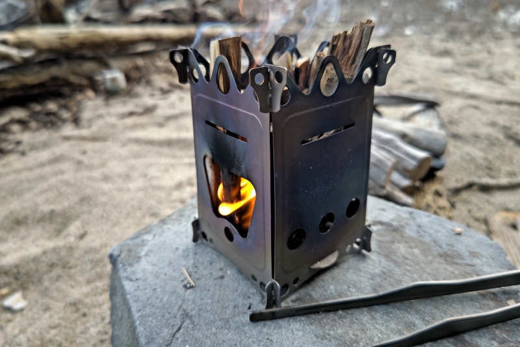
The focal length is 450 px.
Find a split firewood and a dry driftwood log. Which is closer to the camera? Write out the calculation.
Split firewood: pixel (225, 86), depth ≈ 33.1 cm
Dry driftwood log: pixel (413, 135), depth ≈ 65.8 cm
Compare the depths: 33.1 < 65.8
Closer to the camera: split firewood
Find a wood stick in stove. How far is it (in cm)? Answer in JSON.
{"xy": [351, 47], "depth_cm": 33.2}
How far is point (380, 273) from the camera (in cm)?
37.2
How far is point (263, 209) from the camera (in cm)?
32.0
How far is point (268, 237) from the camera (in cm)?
32.4
